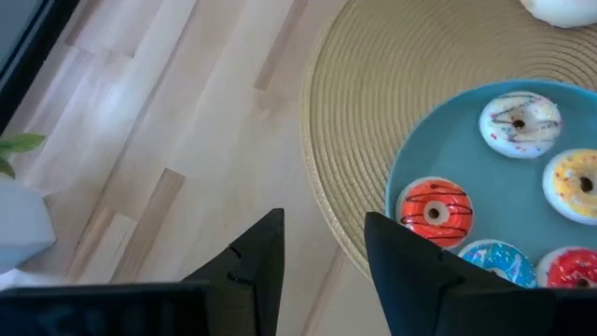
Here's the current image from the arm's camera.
What's the camera's distance to the spot at pixel (249,202), in centimeters? No need to be exact. Number only.
Answer: 25
Between the spot at pixel (41,122) and the spot at pixel (520,13), which is nearer the lens?
Answer: spot at pixel (520,13)
Out of the spot at pixel (526,223) and the spot at pixel (36,277), which one is the farther away?
Answer: spot at pixel (36,277)
Is the spot at pixel (465,236) or is the spot at pixel (272,177) the farther one from the camera?
Answer: spot at pixel (272,177)
I need the actual distance from the spot at pixel (272,177) to the spot at pixel (41,122), not the on-screen one. Report lengths in centimeters. No need to be exact. Number only.
Answer: 24
Please determine how far apart the spot at pixel (526,223) and the spot at pixel (520,13) are. Report lengths in centimeters. No need to be exact. Number only.
Answer: 17
Can you estimate how far the spot at pixel (465,236) is from the spot at pixel (36,277), in centimeters? No need to be exact. Number only.
Answer: 35
